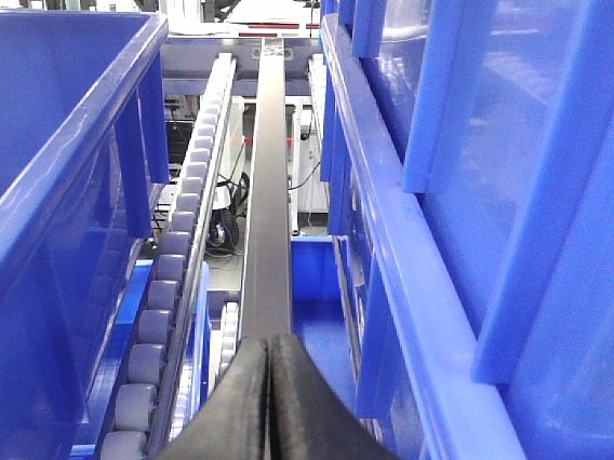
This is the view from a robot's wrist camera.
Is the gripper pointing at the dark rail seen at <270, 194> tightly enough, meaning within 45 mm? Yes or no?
no

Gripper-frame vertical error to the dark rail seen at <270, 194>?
down 76 mm

